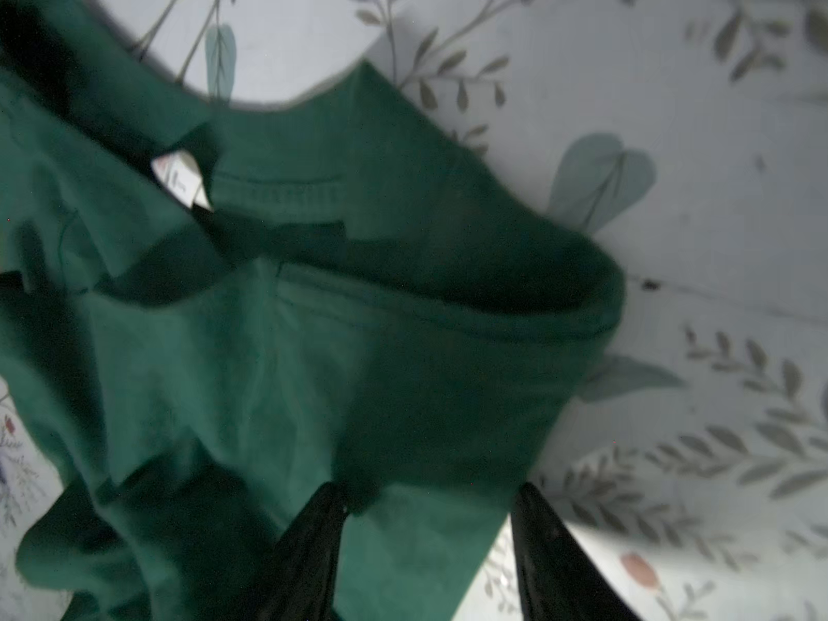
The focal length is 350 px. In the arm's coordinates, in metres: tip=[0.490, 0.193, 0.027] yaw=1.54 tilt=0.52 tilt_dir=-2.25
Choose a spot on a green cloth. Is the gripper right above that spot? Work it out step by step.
Green cloth: pixel (361, 328)
Going straight down, the gripper lands at: (425, 501)
Error right in the image ≈ -0.013 m
Error up in the image ≈ 0.045 m
Image right, in the arm's axes = (cos(yaw), sin(yaw)) = (cos(1.54), sin(1.54)) = (0.031, 1.000)
Image up, in the arm's axes = (-sin(yaw), cos(yaw)) = (-1.000, 0.031)
Move = error right × image right + error up × image up = -0.013 × (0.031, 1.000) + 0.045 × (-1.000, 0.031) = (-0.045, -0.012) m
Target = tip + move = (0.490, 0.193) + (-0.045, -0.012) = (0.445, 0.181) m
Distance to move = √((-0.045)² + (-0.012)²) = 0.047 m
Lined up (within 0.02 m)? 0.047 ≥ 0.02, so no
